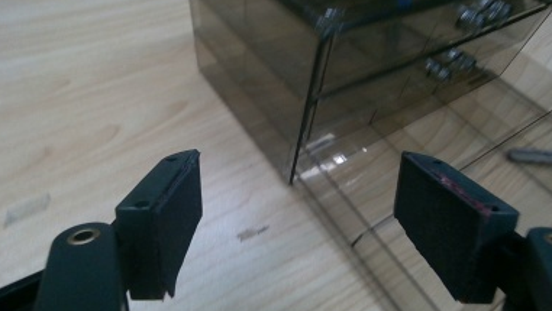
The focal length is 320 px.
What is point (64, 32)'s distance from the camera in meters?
0.27

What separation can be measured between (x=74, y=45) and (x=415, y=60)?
0.26 metres

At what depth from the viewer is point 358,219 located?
0.19 meters

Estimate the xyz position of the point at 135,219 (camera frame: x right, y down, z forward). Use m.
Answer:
(-0.028, 0.013, 0.062)

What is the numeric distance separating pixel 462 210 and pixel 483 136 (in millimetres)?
211

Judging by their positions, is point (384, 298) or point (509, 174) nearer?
point (384, 298)

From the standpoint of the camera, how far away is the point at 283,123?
16.9cm

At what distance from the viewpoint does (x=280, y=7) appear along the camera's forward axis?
0.13 metres

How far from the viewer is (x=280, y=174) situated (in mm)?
202

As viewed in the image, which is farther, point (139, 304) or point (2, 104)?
point (2, 104)

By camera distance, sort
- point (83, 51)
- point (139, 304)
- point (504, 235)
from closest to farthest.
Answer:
point (504, 235) < point (139, 304) < point (83, 51)

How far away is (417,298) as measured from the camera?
6.46 inches

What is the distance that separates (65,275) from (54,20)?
31.4 centimetres

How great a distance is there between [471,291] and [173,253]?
0.07 m

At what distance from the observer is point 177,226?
0.244 feet

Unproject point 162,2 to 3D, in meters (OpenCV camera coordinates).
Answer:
(-0.114, -0.155, 0.313)

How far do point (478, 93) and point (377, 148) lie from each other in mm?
124

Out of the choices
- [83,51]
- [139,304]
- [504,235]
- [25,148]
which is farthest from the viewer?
[83,51]

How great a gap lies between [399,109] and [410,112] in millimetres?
24

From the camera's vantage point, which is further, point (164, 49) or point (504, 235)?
point (164, 49)

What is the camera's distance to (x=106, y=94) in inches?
9.01

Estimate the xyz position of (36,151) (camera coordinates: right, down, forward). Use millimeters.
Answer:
(-151, -3, 193)

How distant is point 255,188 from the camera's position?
0.19 meters
